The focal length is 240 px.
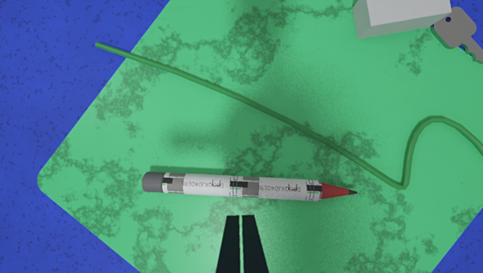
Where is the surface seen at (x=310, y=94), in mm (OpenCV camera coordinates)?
(51, -31, 178)

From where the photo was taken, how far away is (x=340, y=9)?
0.18 metres

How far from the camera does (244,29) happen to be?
18.1cm

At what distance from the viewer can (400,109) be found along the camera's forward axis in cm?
17.5

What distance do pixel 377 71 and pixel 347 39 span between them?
3.2 centimetres

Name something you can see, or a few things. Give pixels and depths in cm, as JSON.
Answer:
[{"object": "key", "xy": [458, 33], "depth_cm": 17.1}, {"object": "block", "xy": [396, 15], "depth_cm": 15.6}, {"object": "marker", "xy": [241, 187], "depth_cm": 16.5}]

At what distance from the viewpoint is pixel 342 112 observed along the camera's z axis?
177 millimetres

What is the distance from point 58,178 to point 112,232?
5.9 centimetres

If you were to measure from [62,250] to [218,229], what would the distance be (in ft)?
0.40

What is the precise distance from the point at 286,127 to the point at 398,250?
4.68 inches

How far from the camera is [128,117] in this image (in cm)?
18.4

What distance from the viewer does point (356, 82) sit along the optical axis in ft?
0.58

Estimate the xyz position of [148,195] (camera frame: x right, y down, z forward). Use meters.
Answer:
(-0.070, 0.045, 0.182)

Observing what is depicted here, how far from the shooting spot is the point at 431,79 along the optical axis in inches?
6.89

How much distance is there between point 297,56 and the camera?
179 millimetres
